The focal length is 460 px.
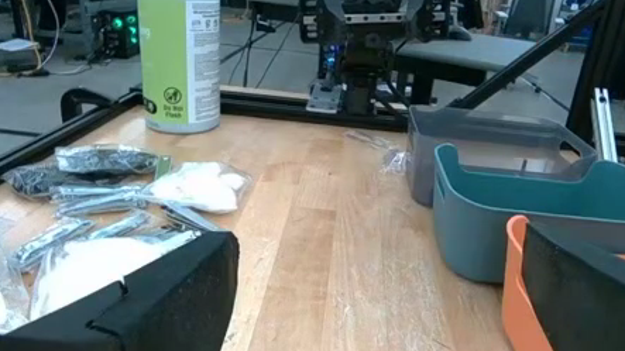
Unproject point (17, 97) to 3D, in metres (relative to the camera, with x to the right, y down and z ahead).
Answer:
(-2.098, -0.556, 3.326)

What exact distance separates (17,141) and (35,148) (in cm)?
251.1

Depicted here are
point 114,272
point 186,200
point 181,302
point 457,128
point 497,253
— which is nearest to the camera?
point 181,302

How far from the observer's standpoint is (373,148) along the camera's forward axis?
0.651 meters

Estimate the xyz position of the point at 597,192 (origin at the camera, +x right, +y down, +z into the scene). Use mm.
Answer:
(296, 18, 457)

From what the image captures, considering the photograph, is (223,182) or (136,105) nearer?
(223,182)

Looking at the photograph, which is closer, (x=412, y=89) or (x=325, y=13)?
(x=325, y=13)

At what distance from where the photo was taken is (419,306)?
351 millimetres

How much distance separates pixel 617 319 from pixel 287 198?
1.425 ft

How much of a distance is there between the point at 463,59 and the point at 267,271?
84.2cm

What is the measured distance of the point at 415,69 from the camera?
1.105 m

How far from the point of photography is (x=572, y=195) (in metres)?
0.468

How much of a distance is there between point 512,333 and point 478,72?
2.770 ft

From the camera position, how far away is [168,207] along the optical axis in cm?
43.9

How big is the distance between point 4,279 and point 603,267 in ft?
1.259

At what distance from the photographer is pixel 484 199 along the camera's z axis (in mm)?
475

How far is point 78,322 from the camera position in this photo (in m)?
0.063

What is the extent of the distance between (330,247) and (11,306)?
0.795 feet

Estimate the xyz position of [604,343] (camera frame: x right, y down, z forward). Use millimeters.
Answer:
(50, 29, 76)

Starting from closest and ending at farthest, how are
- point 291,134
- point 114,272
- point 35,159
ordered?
point 114,272 < point 35,159 < point 291,134

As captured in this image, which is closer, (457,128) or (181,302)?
(181,302)

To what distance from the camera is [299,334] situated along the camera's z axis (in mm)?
318

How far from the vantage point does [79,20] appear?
4536mm
